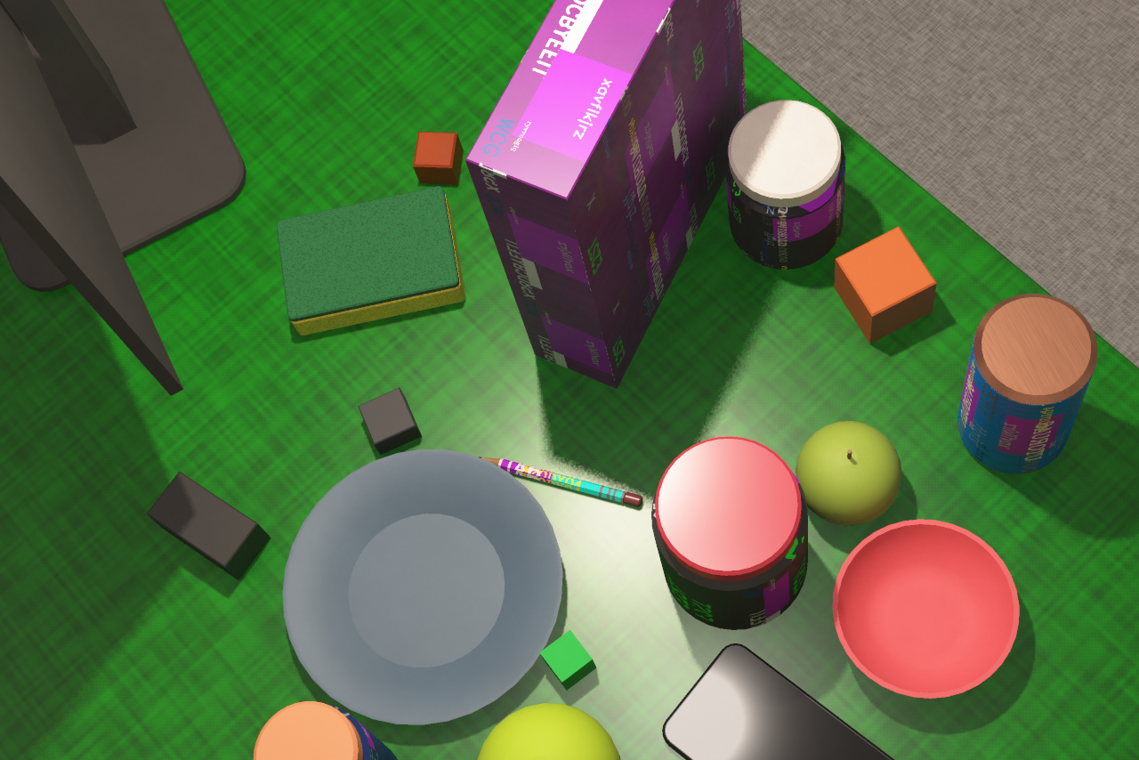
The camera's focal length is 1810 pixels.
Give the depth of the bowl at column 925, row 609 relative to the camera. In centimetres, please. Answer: 105.5 cm
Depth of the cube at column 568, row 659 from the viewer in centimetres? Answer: 105.1 cm
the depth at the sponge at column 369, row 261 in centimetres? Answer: 115.7 cm
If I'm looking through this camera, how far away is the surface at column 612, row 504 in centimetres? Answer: 110.7 cm
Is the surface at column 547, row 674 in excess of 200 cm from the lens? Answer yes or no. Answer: no
